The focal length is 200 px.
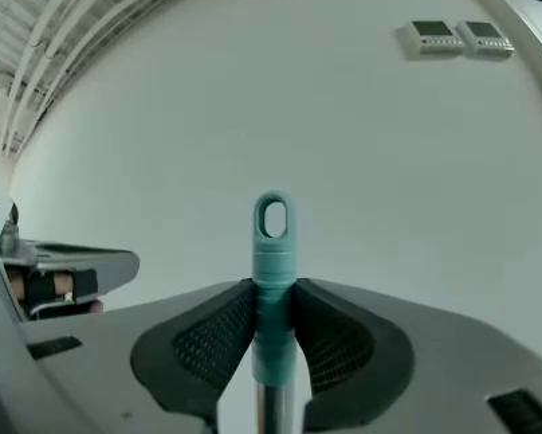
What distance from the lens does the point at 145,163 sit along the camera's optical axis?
0.389m

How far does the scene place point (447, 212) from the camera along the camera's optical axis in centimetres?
19.5

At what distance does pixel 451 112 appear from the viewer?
7.86 inches

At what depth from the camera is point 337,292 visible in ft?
0.299

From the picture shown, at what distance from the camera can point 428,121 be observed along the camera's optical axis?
21.1 centimetres

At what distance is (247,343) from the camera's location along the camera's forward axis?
0.112m

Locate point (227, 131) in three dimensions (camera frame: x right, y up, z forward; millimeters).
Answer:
(-75, 145, 319)

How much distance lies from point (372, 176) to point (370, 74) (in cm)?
17.3

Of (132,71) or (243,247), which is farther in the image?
(132,71)

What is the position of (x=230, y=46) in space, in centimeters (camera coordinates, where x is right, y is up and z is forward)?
(-10.1, 40.0, 37.1)

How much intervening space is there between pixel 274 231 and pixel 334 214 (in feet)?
0.255

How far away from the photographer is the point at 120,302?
0.352 metres

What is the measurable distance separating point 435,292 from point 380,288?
0.211ft

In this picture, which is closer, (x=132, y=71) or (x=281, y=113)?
(x=281, y=113)

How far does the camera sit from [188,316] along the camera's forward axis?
0.070 meters

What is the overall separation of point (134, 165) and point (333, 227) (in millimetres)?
440

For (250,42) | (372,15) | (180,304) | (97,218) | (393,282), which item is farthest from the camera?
(97,218)
